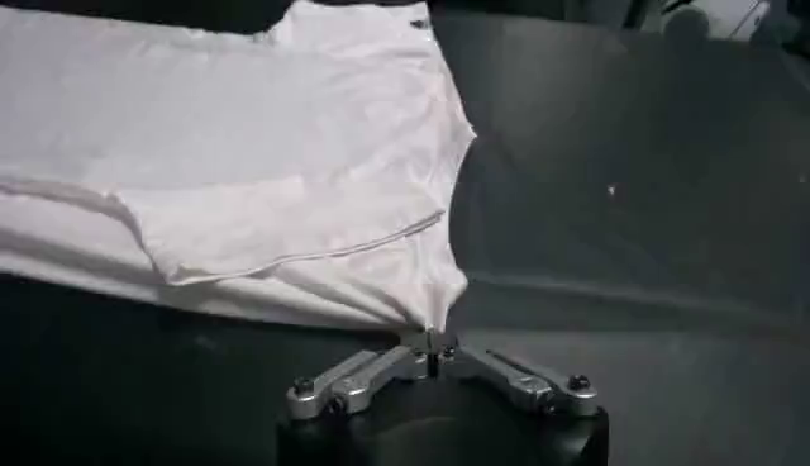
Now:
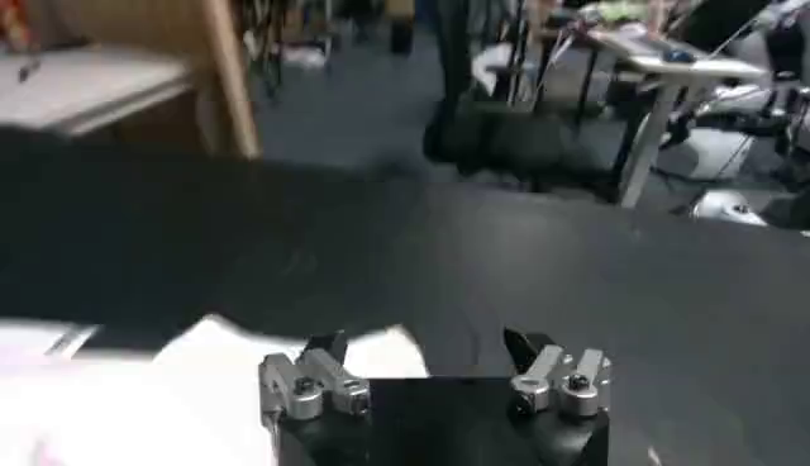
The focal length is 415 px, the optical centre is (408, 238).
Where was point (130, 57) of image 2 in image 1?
out of view
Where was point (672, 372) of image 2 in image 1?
[640, 140]
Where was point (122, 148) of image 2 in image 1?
out of view
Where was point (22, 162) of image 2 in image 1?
out of view
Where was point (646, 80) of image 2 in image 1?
out of view
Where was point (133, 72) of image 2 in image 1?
out of view
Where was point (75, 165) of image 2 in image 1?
out of view
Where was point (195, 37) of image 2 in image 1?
out of view
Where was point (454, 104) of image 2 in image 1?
out of view
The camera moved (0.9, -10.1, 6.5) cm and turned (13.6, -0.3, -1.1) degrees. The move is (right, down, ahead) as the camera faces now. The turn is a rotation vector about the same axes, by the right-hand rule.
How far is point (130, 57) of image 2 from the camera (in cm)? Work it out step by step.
In image 1: out of view, so can't triangulate
Estimated depth ~ 117.1 cm
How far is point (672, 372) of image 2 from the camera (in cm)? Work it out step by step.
In image 1: (640, 140)
Lens distortion: small
Without the rotation = (640, 140) rotated by (-13.6, 0.3, 1.1) degrees = (638, 244)
Parallax in y = 244 - 372 = -128 px
Pixels from centre = 244 - 238 = 6 px
Depth = (focal length * move down - pixels from centre * move ahead) / parallax = (415 * (-10.1) - 6 * 6.5) / (-128) = (-4191.5 - 39) / (-128) = -4230.5 / (-128) = 33.1 cm
